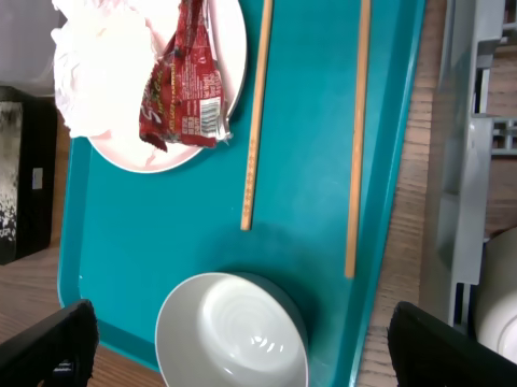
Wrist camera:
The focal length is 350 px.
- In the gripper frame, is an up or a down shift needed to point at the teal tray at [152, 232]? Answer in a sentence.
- For pointing at the teal tray at [152, 232], the required vertical shift in the gripper's frame is down.
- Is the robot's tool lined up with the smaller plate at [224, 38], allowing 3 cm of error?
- no
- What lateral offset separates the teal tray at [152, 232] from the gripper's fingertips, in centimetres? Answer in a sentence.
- The TCP must translate sideways to align with the teal tray at [152, 232], by 8.4 cm to the left.
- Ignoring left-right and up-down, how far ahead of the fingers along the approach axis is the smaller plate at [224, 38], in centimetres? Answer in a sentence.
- To be level with the smaller plate at [224, 38], the gripper must still advance 23.0 cm.
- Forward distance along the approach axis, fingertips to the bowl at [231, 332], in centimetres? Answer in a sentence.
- For the fingertips to be even with the bowl at [231, 332], the arm must advance 14.4 cm.
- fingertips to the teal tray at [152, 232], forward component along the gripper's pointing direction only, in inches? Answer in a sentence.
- Ignoring sideways offset, the teal tray at [152, 232] is ahead of the fingertips along the tool axis by 8.2 in.
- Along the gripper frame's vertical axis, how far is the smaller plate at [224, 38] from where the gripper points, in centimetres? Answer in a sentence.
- For the arm to point straight at the smaller plate at [224, 38], its up/down shift in the gripper frame is 6.8 cm up.
